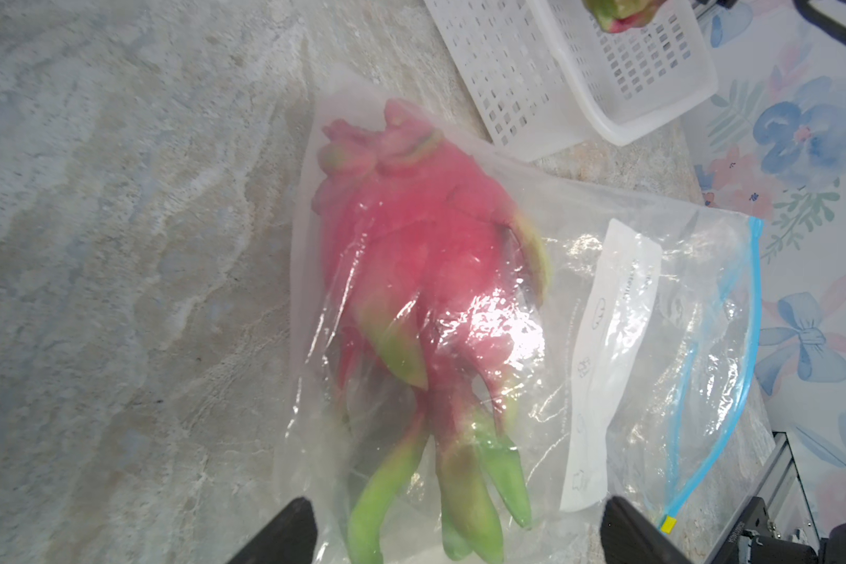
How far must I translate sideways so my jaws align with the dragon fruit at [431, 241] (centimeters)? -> 1.2 cm left or so.
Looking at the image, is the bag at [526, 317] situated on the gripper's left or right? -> Looks like right.
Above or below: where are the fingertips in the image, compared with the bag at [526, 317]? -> In the image, the fingertips are below the bag at [526, 317].
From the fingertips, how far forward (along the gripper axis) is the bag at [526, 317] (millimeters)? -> Approx. 74 mm.
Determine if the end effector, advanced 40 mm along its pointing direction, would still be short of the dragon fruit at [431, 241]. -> Yes.
